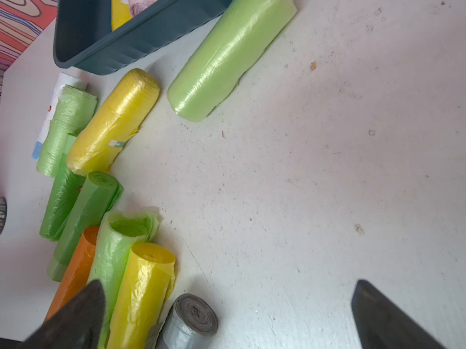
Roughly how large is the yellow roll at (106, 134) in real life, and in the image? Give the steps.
Real size ≈ 16.2 cm
Edges: (77, 174), (151, 76)
Apparent size = √((151 − 77)² + (174 − 76)²) = 123 px
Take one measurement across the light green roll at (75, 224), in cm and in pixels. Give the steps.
Real size ≈ 14.1 cm
Edges: (50, 262), (110, 175)
Apparent size = √((110 − 50)² + (262 − 175)²) = 106 px
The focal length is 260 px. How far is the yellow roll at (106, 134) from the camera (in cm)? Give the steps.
Distance = focal length × real size ÷ apparent size = 260 × 16.2 ÷ 123 = 34.2 cm
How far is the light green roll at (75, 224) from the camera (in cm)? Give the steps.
Distance = focal length × real size ÷ apparent size = 260 × 14.1 ÷ 106 = 34.6 cm
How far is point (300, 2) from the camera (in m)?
0.262
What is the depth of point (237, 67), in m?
0.258
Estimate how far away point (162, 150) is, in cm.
33.5
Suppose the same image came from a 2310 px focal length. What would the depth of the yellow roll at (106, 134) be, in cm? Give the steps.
Distance = focal length × real size ÷ apparent size = 2310 × 16.2 ÷ 123 = 304.2 cm
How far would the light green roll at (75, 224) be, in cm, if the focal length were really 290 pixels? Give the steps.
Distance = focal length × real size ÷ apparent size = 290 × 14.1 ÷ 106 = 38.6 cm
